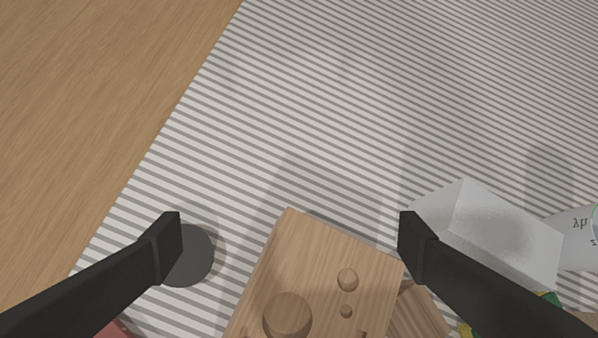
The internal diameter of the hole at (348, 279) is 2 cm.
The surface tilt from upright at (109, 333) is 90 deg.
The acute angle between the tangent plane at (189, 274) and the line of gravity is 90 deg.
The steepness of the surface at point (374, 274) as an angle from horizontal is 0 deg.
